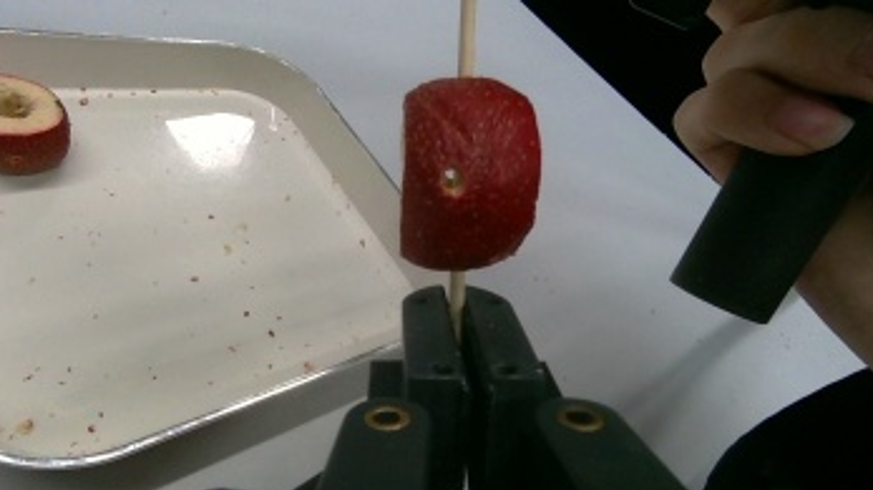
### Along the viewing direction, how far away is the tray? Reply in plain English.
The camera is separated from the tray by 0.153m.

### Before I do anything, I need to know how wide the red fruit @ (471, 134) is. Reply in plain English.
A grasp on the red fruit @ (471, 134) requires a jaw opening of about 0.021m.

